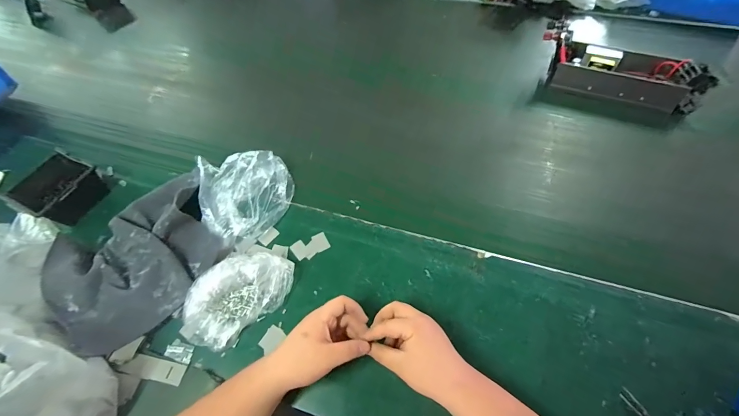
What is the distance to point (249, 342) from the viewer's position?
1.567 ft

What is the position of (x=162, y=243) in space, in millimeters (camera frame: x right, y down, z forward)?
(-334, 57, 535)

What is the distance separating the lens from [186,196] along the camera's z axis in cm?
59.2

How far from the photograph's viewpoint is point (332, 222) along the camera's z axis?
1.883 ft

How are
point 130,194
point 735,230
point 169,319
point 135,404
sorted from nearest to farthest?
1. point 135,404
2. point 169,319
3. point 130,194
4. point 735,230

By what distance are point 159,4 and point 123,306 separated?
114.3cm

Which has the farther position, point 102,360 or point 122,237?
point 122,237

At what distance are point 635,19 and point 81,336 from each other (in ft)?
4.618

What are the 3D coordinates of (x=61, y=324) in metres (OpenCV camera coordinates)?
(-0.417, 0.157, 0.449)

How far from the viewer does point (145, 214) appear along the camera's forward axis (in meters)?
0.600

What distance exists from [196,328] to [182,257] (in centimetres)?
12.5

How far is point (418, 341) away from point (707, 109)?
1.392 metres

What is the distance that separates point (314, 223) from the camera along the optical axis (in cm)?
57.0

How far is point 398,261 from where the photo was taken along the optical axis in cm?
53.0

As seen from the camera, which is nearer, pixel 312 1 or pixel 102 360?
pixel 102 360

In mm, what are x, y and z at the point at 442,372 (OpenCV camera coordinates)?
(85, 190, 384)

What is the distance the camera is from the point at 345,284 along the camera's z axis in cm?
51.8

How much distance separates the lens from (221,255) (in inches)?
21.26

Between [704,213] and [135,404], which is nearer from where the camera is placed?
[135,404]

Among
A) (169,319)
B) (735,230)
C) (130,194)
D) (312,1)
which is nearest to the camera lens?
(169,319)

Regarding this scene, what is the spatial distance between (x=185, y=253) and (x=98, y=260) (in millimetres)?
116

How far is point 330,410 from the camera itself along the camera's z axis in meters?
0.430

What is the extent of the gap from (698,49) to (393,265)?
1.056 metres
